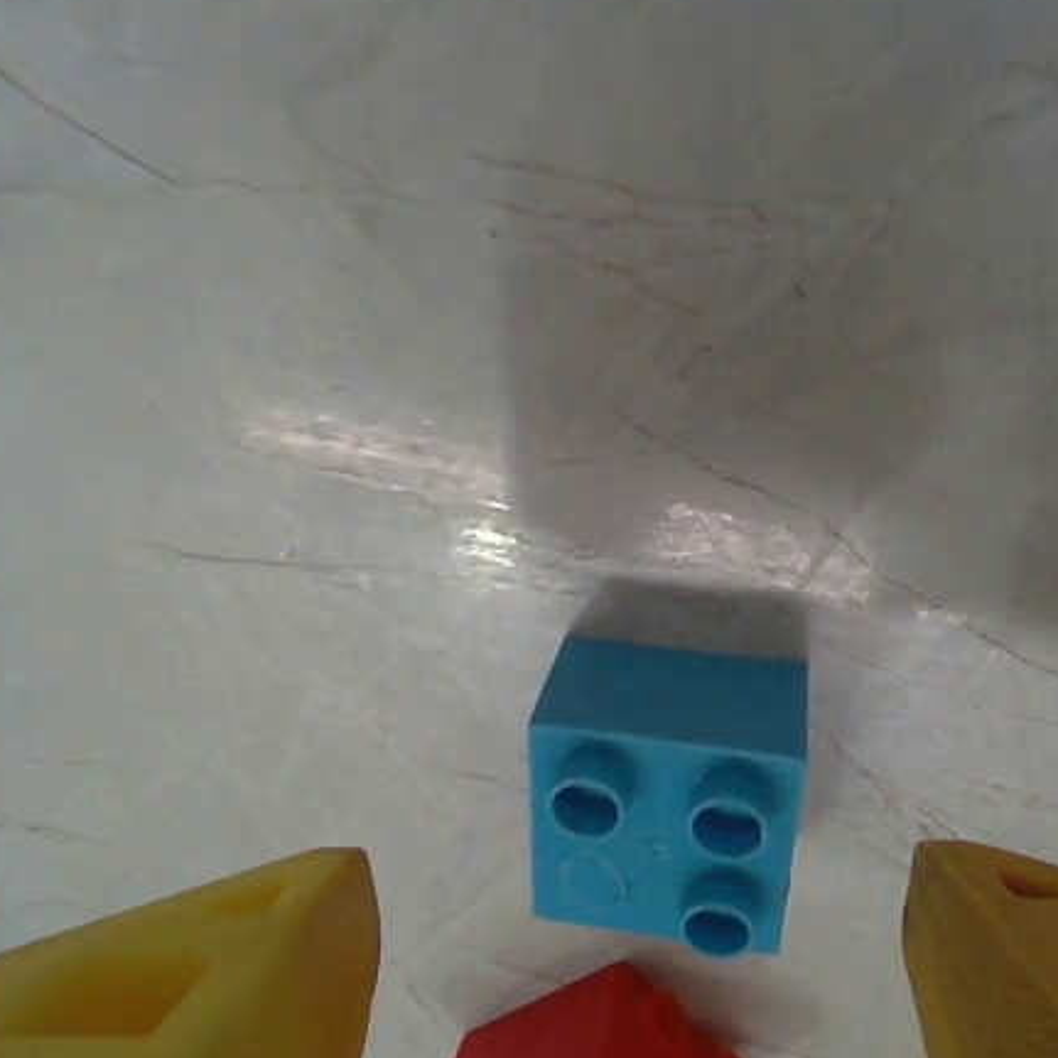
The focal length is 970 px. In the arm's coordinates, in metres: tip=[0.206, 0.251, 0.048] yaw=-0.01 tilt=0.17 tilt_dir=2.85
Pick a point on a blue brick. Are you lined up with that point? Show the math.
Blue brick: pixel (664, 794)
Spot straight below the gripper: (663, 776)
Offset right in the picture ~ 0.000 m
Offset up in the picture ~ -0.003 m
Picture right, in the arm's axes = (cos(yaw), sin(yaw)) = (cos(-0.01), sin(-0.01)) = (1.000, -0.010)
Picture up, in the arm's axes = (-sin(yaw), cos(yaw)) = (0.010, 1.000)
Move = offset right * picture right + offset up * picture up = 0.000 * (1.000, -0.010) + (-0.003) * (0.010, 1.000) = (0.000, -0.003) m
Goal = tip + move = (0.206, 0.251) + (0.000, -0.003) = (0.206, 0.248) m
Distance to move = sqrt(0.000**2 + (-0.003)**2) = 0.003 m
Lined up (within 0.02 m)? 0.003 < 0.02, so yes
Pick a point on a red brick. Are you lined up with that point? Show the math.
Red brick: pixel (597, 1056)
Spot straight below the gripper: (663, 776)
Offset right in the picture ~ -0.010 m
Offset up in the picture ~ -0.055 m
Picture right, in the arm's axes = (cos(yaw), sin(yaw)) = (cos(-0.01), sin(-0.01)) = (1.000, -0.010)
Picture up, in the arm's axes = (-sin(yaw), cos(yaw)) = (0.010, 1.000)
Move = offset right * picture right + offset up * picture up = -0.010 * (1.000, -0.010) + (-0.055) * (0.010, 1.000) = (-0.011, -0.055) m
Goal = tip + move = (0.206, 0.251) + (-0.011, -0.055) = (0.195, 0.196) m
Distance to move = sqrt((-0.011)**2 + (-0.055)**2) = 0.056 m
Lined up (within 0.02 m)? 0.056 >= 0.02, so no
